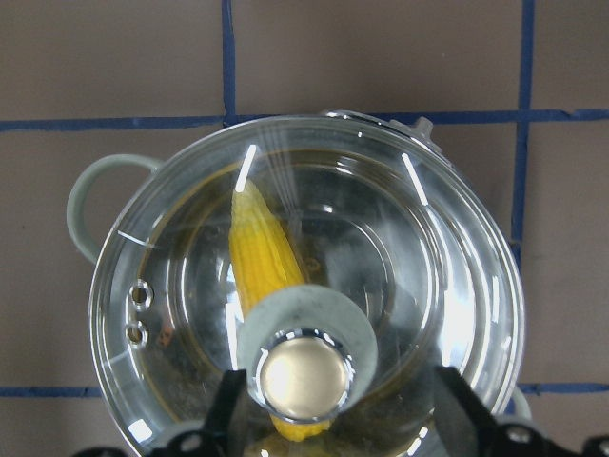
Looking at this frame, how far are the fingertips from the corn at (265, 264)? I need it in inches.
5.6 inches.

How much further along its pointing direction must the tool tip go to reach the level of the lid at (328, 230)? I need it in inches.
6.5 inches.

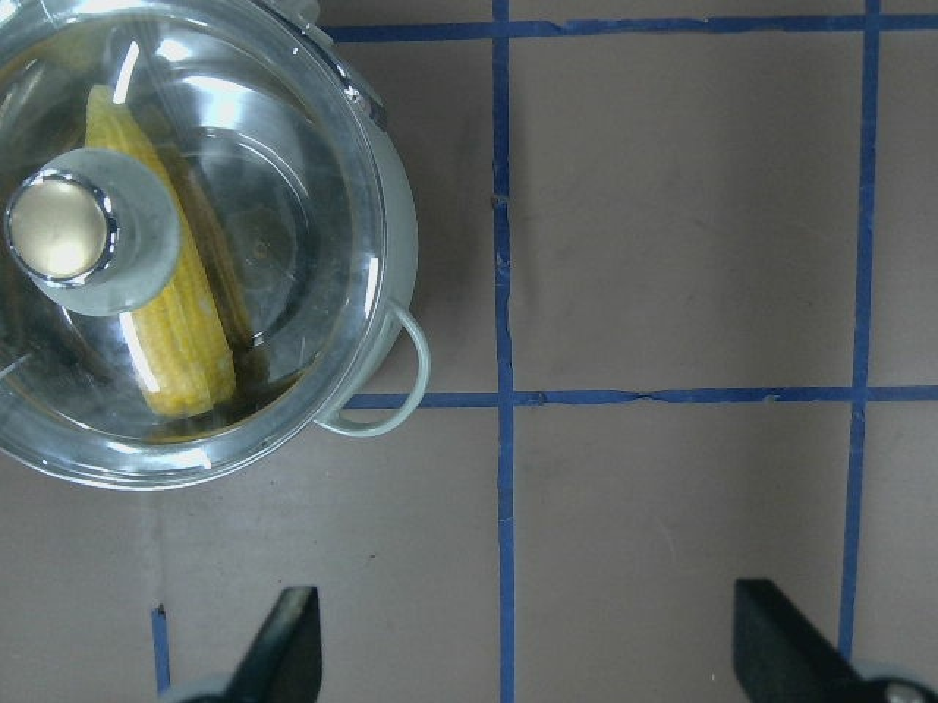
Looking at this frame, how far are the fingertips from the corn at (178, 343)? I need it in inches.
10.3 inches.

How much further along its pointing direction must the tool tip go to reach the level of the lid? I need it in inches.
10.1 inches.

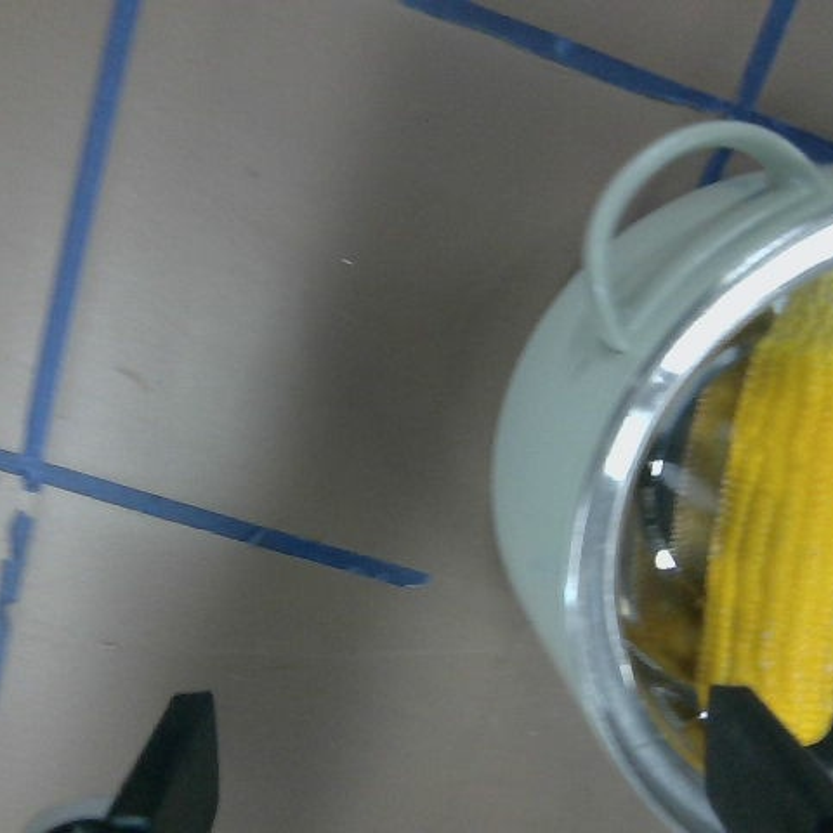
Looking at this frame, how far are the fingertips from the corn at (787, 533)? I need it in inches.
7.7 inches.

